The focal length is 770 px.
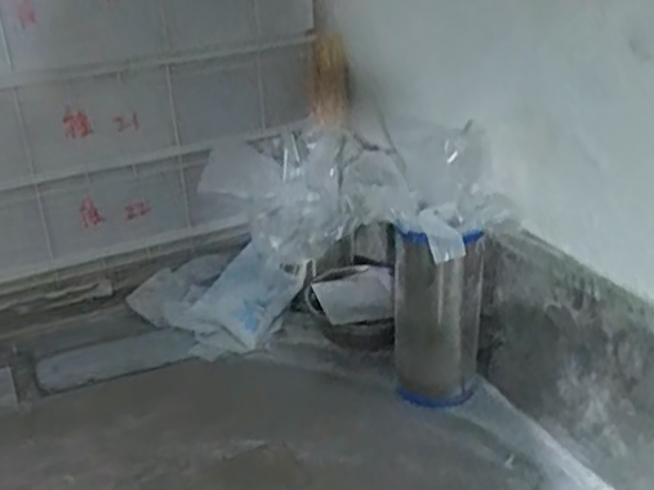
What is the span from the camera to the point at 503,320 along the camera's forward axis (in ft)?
2.742

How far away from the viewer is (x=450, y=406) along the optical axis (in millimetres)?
845

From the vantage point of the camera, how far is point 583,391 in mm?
751

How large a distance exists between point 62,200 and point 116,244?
9.2 centimetres

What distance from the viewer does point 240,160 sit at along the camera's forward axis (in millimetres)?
991

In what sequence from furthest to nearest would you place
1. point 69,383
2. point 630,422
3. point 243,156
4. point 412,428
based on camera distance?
1. point 243,156
2. point 69,383
3. point 412,428
4. point 630,422

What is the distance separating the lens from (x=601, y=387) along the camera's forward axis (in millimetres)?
729

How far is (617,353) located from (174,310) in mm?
561

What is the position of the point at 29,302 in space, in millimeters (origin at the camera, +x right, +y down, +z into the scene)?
(-361, 70, 924)

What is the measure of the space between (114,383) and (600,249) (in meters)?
0.541

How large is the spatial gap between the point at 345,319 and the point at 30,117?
1.357ft

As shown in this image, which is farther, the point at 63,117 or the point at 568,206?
the point at 63,117

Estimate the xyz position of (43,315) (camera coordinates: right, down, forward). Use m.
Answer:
(-0.347, 0.086, 0.933)

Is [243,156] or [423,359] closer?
[423,359]

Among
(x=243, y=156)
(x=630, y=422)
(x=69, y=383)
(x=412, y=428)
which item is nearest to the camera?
(x=630, y=422)

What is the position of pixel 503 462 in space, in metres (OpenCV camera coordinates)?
(0.176, 0.216, 0.762)

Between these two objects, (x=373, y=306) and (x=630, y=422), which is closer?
(x=630, y=422)

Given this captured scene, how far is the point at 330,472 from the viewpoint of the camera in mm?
737

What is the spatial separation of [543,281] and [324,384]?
258mm

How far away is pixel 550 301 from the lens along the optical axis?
76.0 cm

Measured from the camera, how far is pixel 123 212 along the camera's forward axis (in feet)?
3.117

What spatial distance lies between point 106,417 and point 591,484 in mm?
493

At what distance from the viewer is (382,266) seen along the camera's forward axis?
3.249 feet
